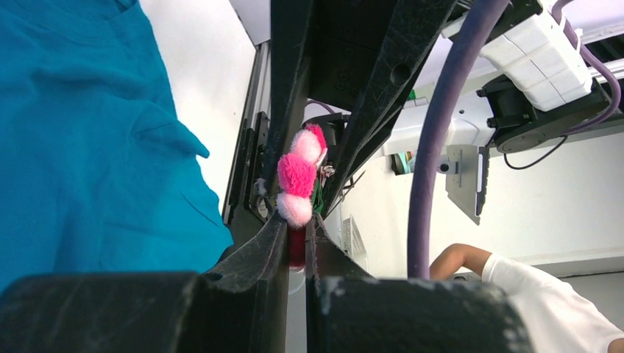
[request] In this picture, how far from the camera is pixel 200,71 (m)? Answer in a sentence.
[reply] Pixel 200,71 sits 0.401 m from the camera.
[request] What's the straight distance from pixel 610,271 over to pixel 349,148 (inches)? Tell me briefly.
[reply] Straight-line distance, pixel 610,271 to pixel 349,148: 113.0 in.
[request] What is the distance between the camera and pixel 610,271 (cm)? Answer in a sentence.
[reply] Pixel 610,271 lies at roughly 211.6 cm from the camera.
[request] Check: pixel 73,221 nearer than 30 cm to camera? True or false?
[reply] true
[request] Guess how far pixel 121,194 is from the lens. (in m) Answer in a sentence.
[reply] Pixel 121,194 appears at a camera distance of 0.250 m.
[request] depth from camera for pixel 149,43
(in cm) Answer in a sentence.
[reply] Relative to the camera, pixel 149,43 sits at a depth of 30.5 cm.
